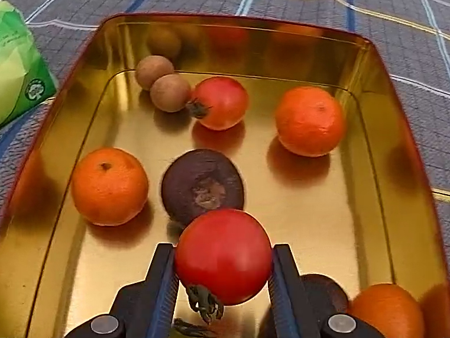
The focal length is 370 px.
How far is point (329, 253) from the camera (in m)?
0.176
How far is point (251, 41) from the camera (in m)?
0.227
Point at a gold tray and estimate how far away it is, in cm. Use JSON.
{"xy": [321, 222], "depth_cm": 18.7}
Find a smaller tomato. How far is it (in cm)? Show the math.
Location: (221, 102)
Edge pixels: (197, 120), (242, 85)
Size in pixels = sqrt((242 - 197)^2 + (120 - 85)^2) = 57 px
True size: about 3.3 cm
Distance from the camera = focal length * true size / size in pixels = 370 * 3.3 / 57 = 21.4 cm
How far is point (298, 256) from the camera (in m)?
0.174
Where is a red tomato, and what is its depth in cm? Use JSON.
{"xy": [227, 272], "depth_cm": 9.9}
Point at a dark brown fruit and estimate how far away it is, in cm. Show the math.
Location: (203, 187)
Edge pixels: (161, 198), (238, 172)
Size in pixels = sqrt((238 - 161)^2 + (198 - 172)^2) = 81 px
True size: about 3.9 cm
Distance from the camera = focal length * true size / size in pixels = 370 * 3.9 / 81 = 17.8 cm
